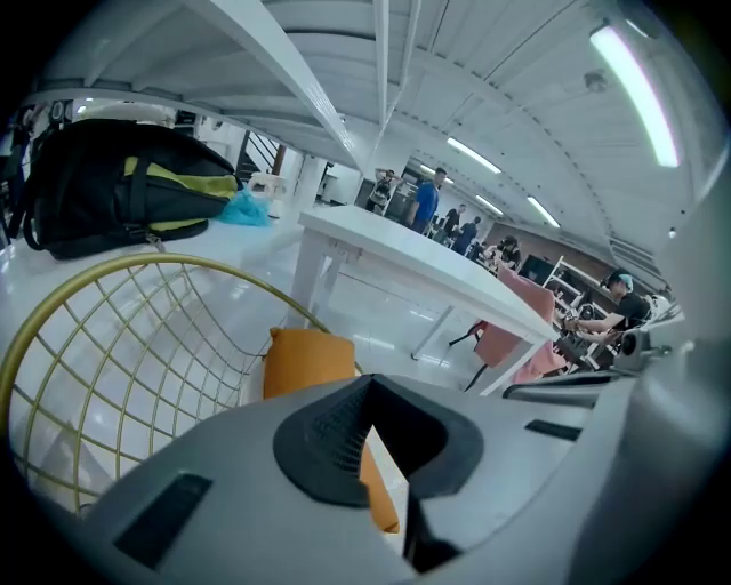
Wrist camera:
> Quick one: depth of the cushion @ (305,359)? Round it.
0.26 m
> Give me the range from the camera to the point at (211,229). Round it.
0.31 m
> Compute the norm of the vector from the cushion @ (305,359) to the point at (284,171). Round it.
4.86 m
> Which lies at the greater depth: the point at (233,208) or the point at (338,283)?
The point at (338,283)
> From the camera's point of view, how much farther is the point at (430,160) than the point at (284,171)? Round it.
0.73 m
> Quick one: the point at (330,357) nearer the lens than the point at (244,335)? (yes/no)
Yes
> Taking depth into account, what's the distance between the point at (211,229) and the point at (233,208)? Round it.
0.09 m
